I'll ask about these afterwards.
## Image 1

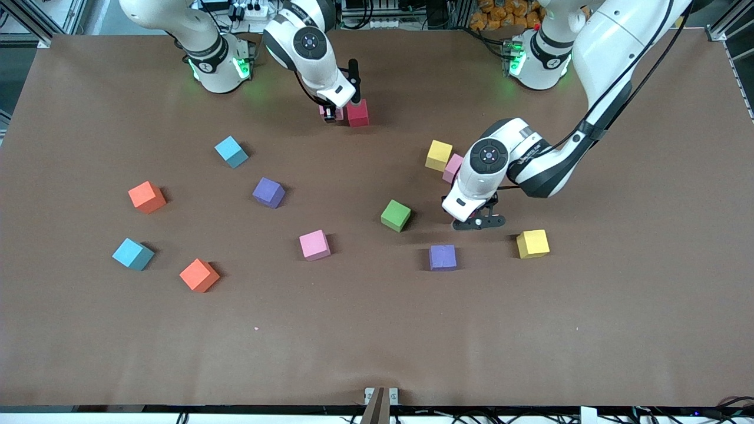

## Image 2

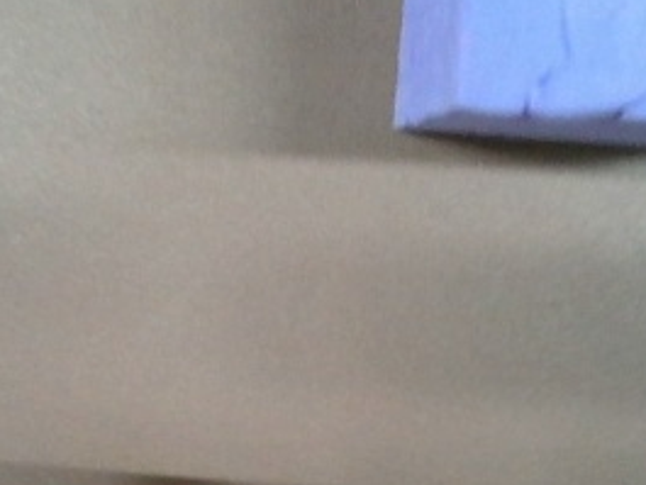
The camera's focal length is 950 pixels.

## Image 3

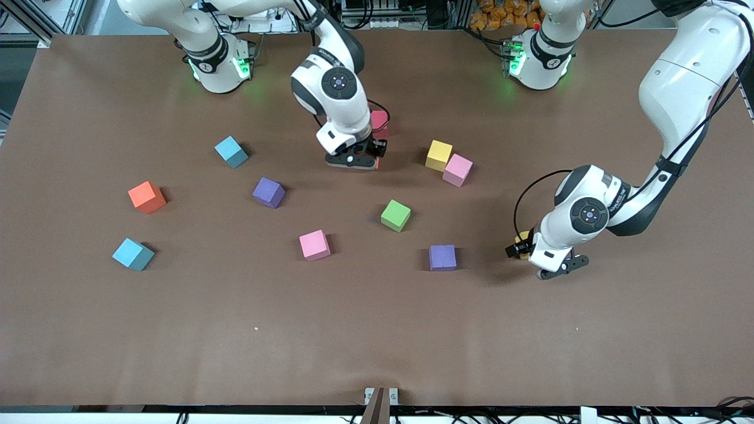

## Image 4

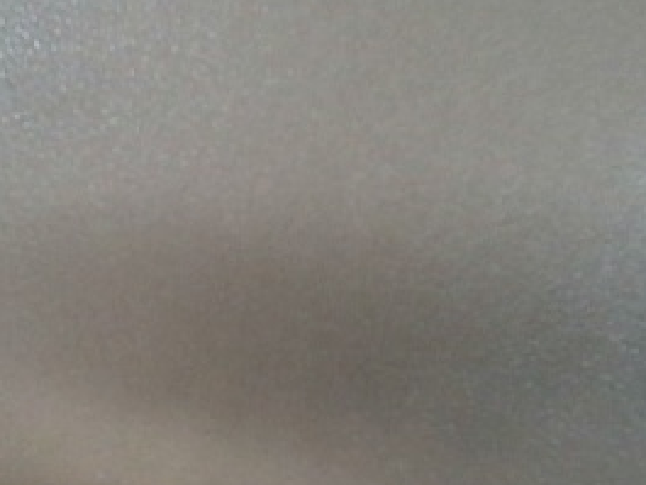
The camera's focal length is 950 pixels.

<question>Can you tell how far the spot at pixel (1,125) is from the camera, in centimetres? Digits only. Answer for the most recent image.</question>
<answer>14.4</answer>
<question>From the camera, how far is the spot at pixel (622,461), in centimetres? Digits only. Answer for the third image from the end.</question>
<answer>20.5</answer>
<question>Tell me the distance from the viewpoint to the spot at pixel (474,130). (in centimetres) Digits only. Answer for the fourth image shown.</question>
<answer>15.0</answer>
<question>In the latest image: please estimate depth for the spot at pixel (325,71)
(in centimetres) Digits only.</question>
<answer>14.7</answer>
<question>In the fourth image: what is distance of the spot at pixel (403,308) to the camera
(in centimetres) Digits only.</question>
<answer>15.1</answer>
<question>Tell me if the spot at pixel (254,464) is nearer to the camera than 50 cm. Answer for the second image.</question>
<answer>Yes</answer>
